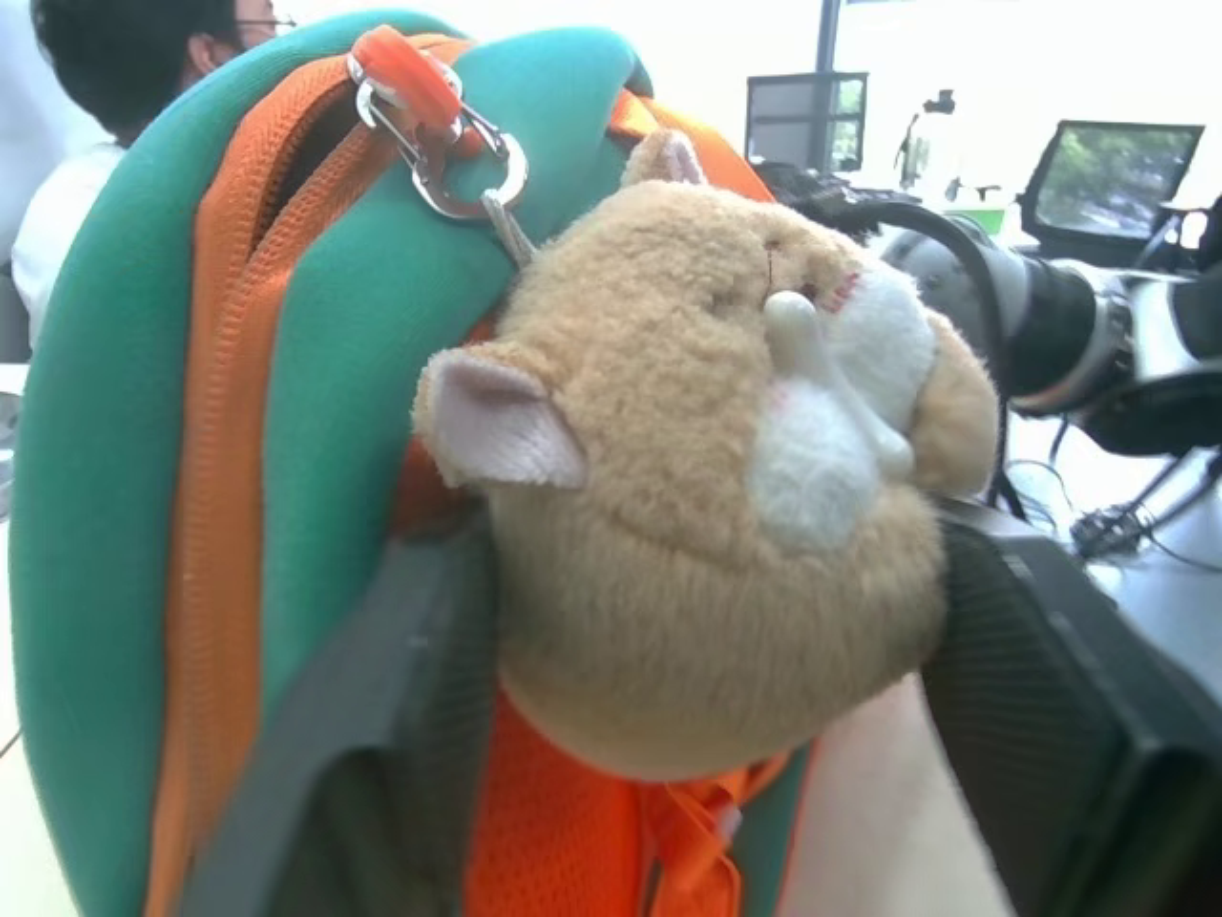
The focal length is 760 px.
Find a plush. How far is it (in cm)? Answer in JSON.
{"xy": [707, 514], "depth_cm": 7.9}
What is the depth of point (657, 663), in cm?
7.9
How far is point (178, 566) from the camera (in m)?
0.107
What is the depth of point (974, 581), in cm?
7.7
